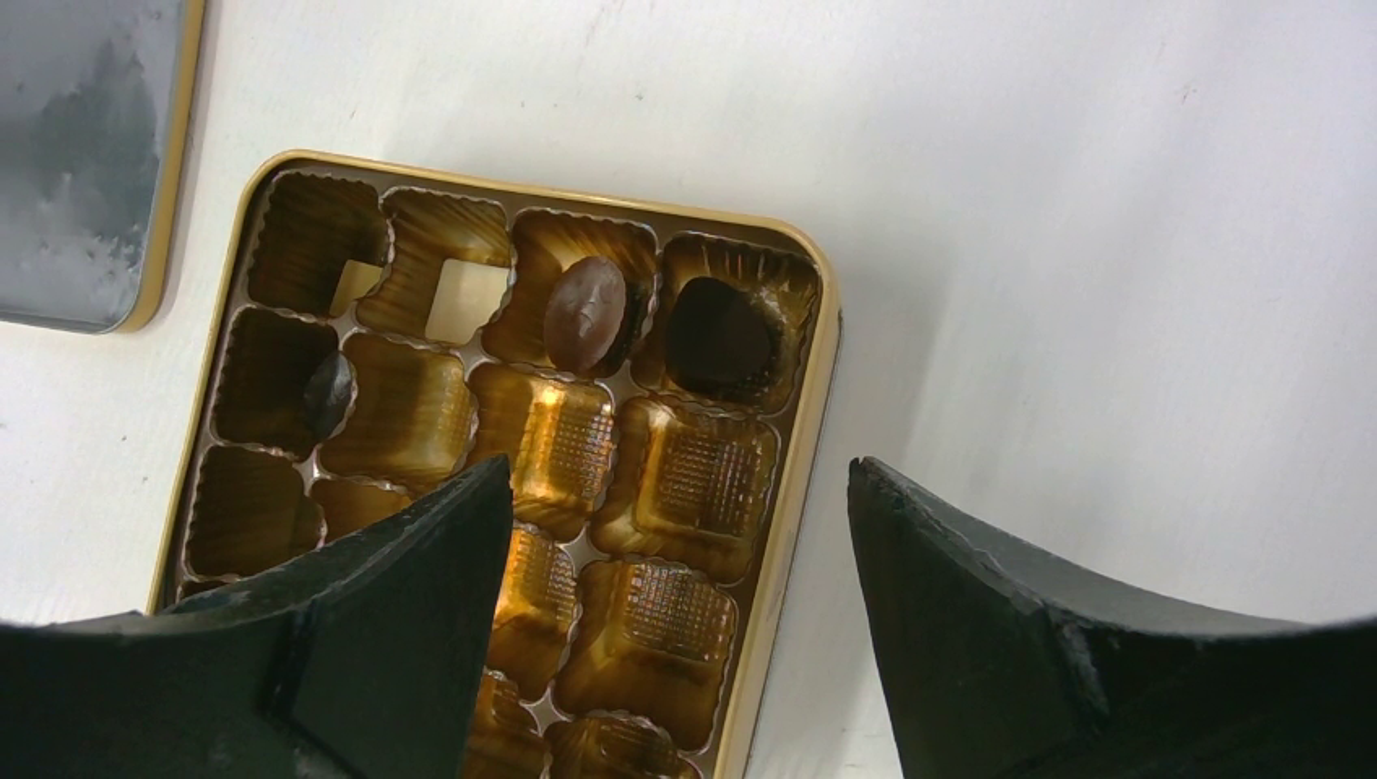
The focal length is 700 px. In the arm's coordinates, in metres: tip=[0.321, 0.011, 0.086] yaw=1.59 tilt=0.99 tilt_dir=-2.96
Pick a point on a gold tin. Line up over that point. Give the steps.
Gold tin: pixel (393, 266)
Where the gripper would land: (732, 464)
Error right in the picture: about -0.097 m
Error up in the picture: about 0.059 m
Picture right, in the arm's axes = (cos(yaw), sin(yaw)) = (cos(1.59), sin(1.59)) = (-0.019, 1.000)
Picture up, in the arm's axes = (-sin(yaw), cos(yaw)) = (-1.000, -0.019)
Move = error right * picture right + error up * picture up = -0.097 * (-0.019, 1.000) + 0.059 * (-1.000, -0.019) = (-0.057, -0.098) m
New position = tip + move = (0.321, 0.011) + (-0.057, -0.098) = (0.264, -0.087) m
Length of the move = sqrt((-0.057)^2 + (-0.098)^2) = 0.113 m
Lined up already (within 0.02 m)? 0.113 >= 0.02, so no
